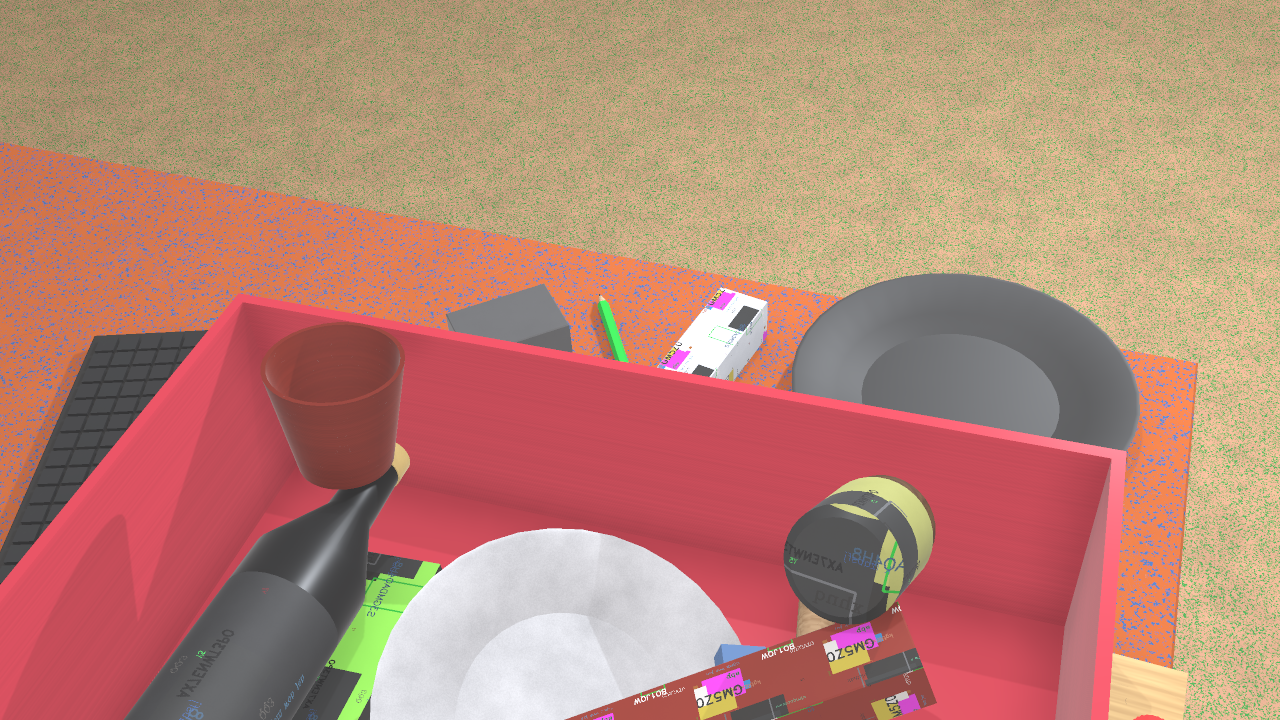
Between the jar at (859, 549) and pixel (779, 578), which is further from where the shot was taken?
pixel (779, 578)
Judging from the image, how far is the jar at (859, 549) from pixel (983, 385), in centimeters?
39.2 cm
Is pixel (606, 471) set back farther from the camera than the bottle at (275, 616)? Yes or no?
yes
Can you tell if the cup at (337, 374) is closer to the camera than the plate at (972, 358)? Yes or no?
yes
distance from camera to pixel (1044, 719), in centimeters?
83.0 cm
Say the depth of pixel (302, 715). Give it in centimeters.
77.6 cm
Would you say pixel (221, 571) sits under 200 cm away from the camera? Yes or no?
yes
